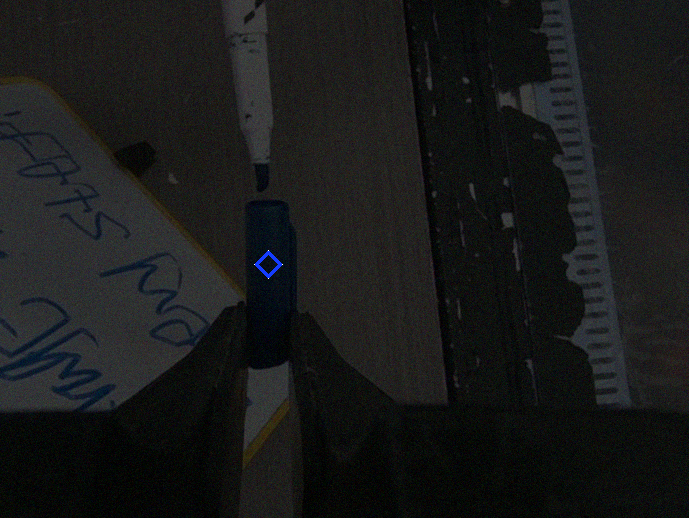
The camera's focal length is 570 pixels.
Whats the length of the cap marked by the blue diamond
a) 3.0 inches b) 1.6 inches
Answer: b)
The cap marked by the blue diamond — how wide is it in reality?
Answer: 0.5 inches.
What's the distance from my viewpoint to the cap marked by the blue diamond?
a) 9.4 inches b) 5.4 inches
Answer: b)
